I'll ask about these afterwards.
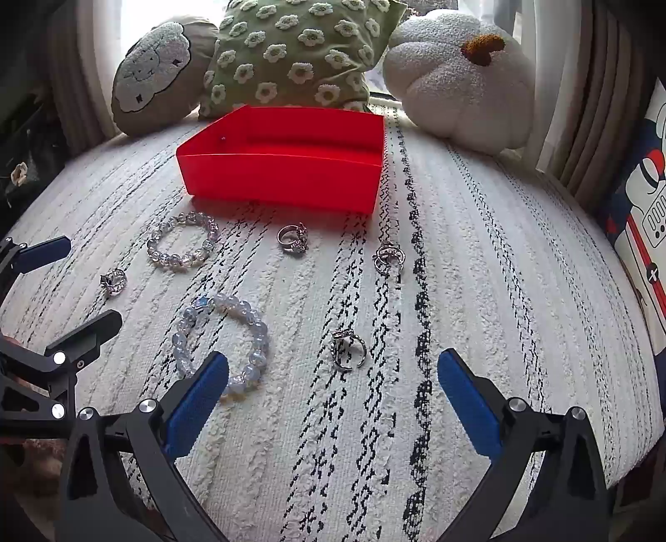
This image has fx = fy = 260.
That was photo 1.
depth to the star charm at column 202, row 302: 0.157 metres.
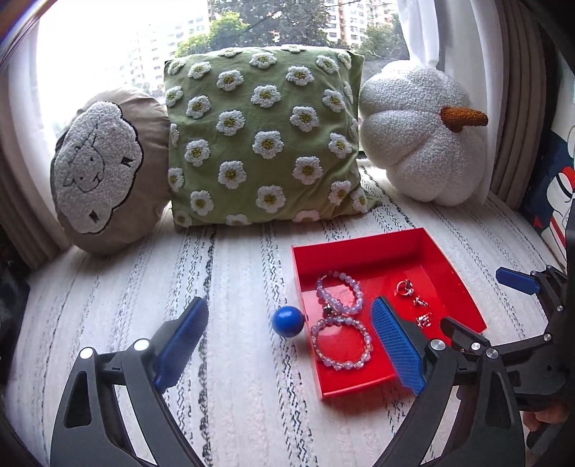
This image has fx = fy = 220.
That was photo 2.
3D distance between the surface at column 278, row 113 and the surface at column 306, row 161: 0.091 metres.
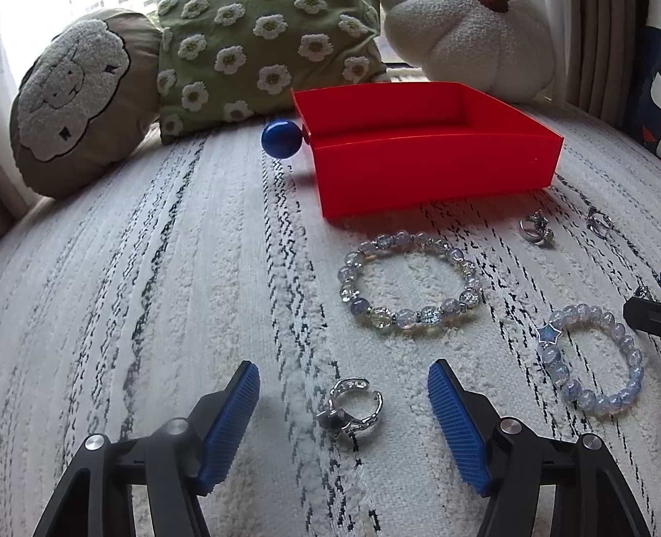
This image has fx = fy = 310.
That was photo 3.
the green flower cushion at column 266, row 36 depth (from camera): 0.331 metres.
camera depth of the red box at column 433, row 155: 0.178 metres.
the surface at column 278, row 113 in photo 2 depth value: 0.311 metres.
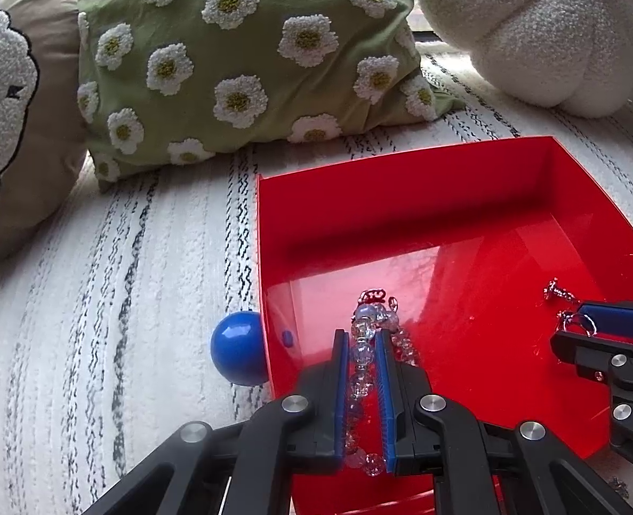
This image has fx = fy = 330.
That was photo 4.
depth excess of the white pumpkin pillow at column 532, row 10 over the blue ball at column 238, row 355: 0.067 metres.
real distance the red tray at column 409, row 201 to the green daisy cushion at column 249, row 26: 0.189 metres.
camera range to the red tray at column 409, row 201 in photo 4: 0.202 metres.
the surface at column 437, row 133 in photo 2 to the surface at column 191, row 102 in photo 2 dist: 0.453 metres.
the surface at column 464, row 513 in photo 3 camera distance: 0.077 metres.
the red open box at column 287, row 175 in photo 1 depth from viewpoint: 0.208 metres.
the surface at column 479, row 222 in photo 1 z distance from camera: 0.243 metres.
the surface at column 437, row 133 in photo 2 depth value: 0.313 metres.
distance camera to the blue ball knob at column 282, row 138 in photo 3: 0.230 metres.
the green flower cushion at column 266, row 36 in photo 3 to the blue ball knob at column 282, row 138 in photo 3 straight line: 0.248 metres.
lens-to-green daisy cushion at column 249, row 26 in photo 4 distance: 0.211 metres.
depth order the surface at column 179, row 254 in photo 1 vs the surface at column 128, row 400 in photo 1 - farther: The surface at column 179, row 254 in photo 1.
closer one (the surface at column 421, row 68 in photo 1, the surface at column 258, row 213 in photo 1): The surface at column 258, row 213 in photo 1.
